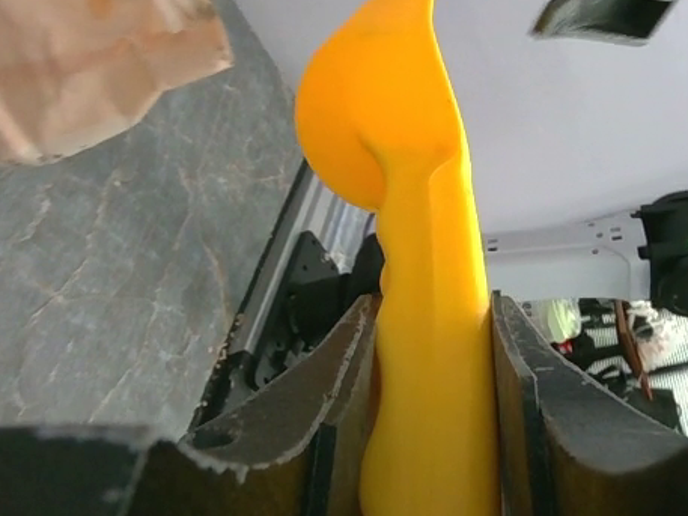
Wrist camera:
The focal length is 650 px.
Depth-wise, which is further back, the surface at x=523, y=235 or the surface at x=461, y=285?
The surface at x=523, y=235.
Find out if the surface at x=386, y=462 is farther than 0.05 meters from the camera
Yes.
I'm trying to figure out if the surface at x=312, y=5 or the surface at x=371, y=200 is closer to the camera. Which?
The surface at x=371, y=200.
What's the depth to the surface at x=633, y=226? Roughly is fine.
0.51 meters.
The surface at x=175, y=264 is how far from the camera? Roughly is fine.
0.54 meters.
The surface at x=523, y=235 is how far from the surface at x=312, y=5? Roughly is fine.
0.39 meters.
What's the length of the vector from the surface at x=633, y=226 to the surface at x=371, y=200? Roughly is fine.
0.42 meters.
Now find how far the surface at x=386, y=462 is from the surface at x=175, y=264. Roughly is fine.
0.45 meters.
